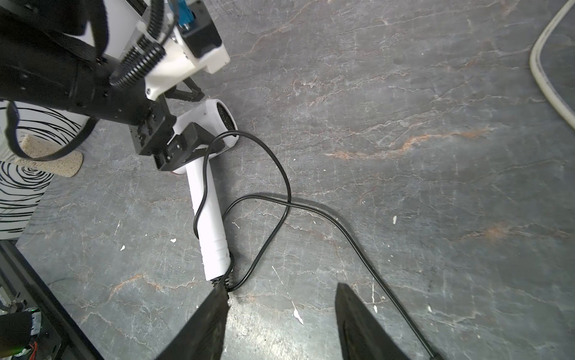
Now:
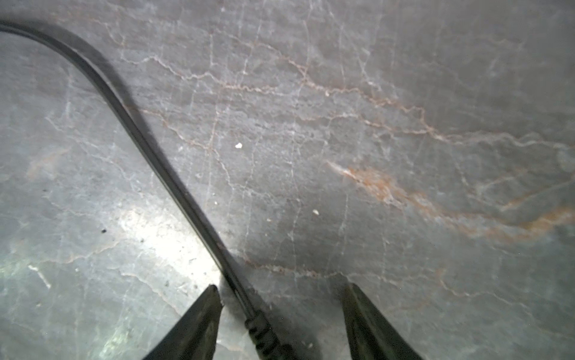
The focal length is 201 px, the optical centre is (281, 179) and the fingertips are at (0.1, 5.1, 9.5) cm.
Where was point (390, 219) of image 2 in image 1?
[351, 163]
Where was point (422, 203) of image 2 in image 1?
[360, 154]
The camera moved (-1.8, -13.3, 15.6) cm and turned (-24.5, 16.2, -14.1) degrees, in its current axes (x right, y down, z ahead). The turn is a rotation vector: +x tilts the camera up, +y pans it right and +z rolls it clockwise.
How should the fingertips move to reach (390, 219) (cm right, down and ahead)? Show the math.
In image 1: (351, 163)
Lens distortion: small
Without the rotation = (351, 163) rotated by (24.5, -16.2, 14.1) degrees = (309, 85)
Parallax in y = 85 - 219 = -134 px
Pixels from centre = 85 - 179 = -94 px
Depth = (focal length * move down - pixels from centre * move ahead) / parallax = (201 * (-13.3) - (-94) * 15.6) / (-134) = (-2673.3 - (-1466.4)) / (-134) = -1206.9 / (-134) = 9.0 cm
Right of the camera = (x - centre x) * depth / focal length = (390 - 281) * 9.0 / 201 = 4.9 cm
Down from the camera = (y - centre y) * depth / focal length = (219 - 179) * 9.0 / 201 = 1.8 cm
From the fingertips = (right, down, depth) - fingertips = (4.9, 1.8, 9.0) - (0.1, 5.1, 9.5) = (4.8, -3.3, -0.5) cm
Between the fingers? no
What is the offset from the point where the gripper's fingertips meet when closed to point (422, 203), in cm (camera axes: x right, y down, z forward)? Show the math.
In image 1: (360, 154)
Lens distortion: small
Without the rotation = (360, 154) rotated by (24.5, -16.2, 14.1) degrees = (320, 78)
Parallax in y = 78 - 203 = -125 px
Pixels from centre = 78 - 179 = -101 px
Depth = (focal length * move down - pixels from centre * move ahead) / parallax = (201 * (-13.3) - (-101) * 15.6) / (-125) = (-2673.3 - (-1575.6)) / (-125) = -1097.7 / (-125) = 8.8 cm
Right of the camera = (x - centre x) * depth / focal length = (422 - 281) * 8.8 / 201 = 6.2 cm
Down from the camera = (y - centre y) * depth / focal length = (203 - 179) * 8.8 / 201 = 1.1 cm
From the fingertips = (right, down, depth) - fingertips = (6.2, 1.1, 8.8) - (0.1, 5.1, 9.5) = (6.1, -4.0, -0.7) cm
Between the fingers? no
